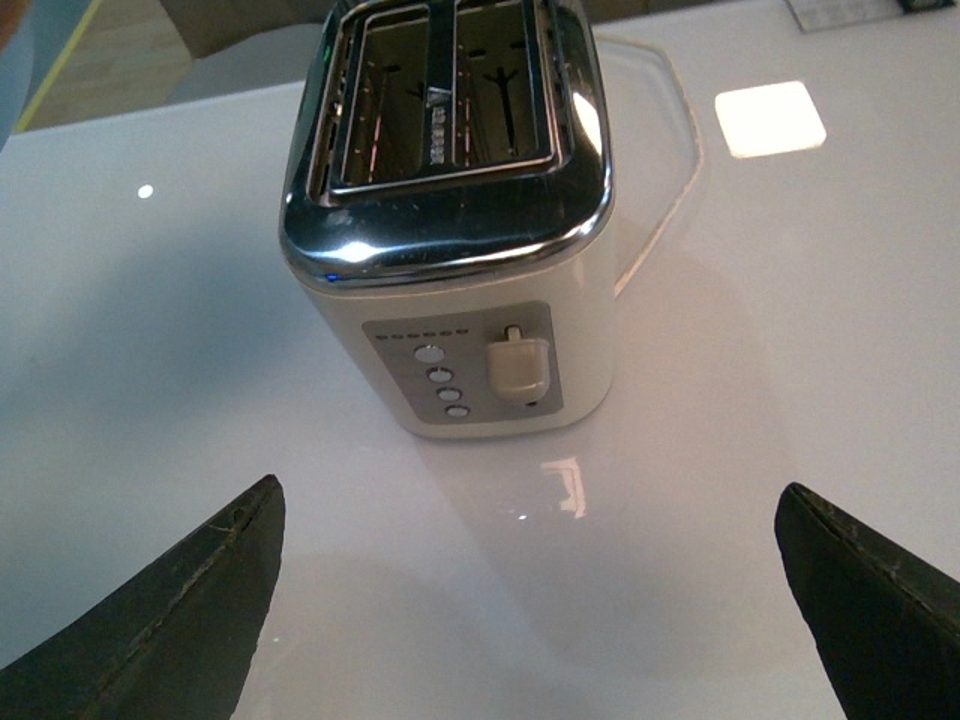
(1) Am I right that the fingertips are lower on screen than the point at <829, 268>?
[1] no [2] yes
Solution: 2
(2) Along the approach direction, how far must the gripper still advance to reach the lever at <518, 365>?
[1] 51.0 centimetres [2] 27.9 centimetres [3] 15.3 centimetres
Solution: 3
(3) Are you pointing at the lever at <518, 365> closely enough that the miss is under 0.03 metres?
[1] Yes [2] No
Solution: 2
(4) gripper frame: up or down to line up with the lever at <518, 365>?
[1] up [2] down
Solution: 2
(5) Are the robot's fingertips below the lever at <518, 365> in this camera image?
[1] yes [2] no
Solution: 1
